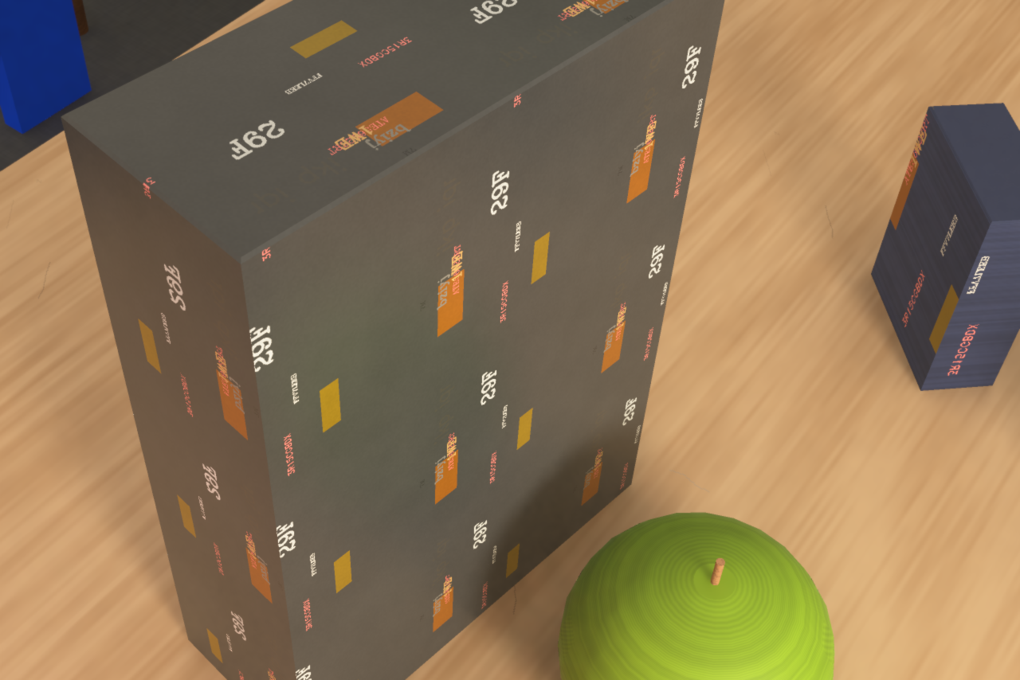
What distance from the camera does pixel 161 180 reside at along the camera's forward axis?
0.280 metres

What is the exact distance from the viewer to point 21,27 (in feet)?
5.700

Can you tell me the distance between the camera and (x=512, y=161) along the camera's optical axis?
319 mm

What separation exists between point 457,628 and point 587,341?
0.115 m

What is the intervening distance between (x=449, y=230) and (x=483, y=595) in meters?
0.180

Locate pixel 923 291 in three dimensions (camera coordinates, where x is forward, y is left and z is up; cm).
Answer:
(53.5, -15.9, 1.9)

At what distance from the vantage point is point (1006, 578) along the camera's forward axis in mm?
488

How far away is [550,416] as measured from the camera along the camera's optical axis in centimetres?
41.7

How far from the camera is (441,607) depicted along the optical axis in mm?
438

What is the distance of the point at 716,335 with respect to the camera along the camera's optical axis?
559mm

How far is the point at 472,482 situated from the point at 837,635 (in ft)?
0.495

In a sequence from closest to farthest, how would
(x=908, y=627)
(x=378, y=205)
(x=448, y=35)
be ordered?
(x=378, y=205) < (x=448, y=35) < (x=908, y=627)

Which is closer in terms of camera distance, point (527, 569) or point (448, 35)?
point (448, 35)

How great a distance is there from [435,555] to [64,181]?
11.30 inches

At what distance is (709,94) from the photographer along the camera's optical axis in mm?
663

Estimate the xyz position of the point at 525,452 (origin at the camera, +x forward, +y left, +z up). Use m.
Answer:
(0.419, -0.005, -0.034)

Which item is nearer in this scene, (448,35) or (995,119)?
(448,35)

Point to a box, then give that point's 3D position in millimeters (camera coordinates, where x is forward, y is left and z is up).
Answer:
[956, 248], at (504, -162, 33)
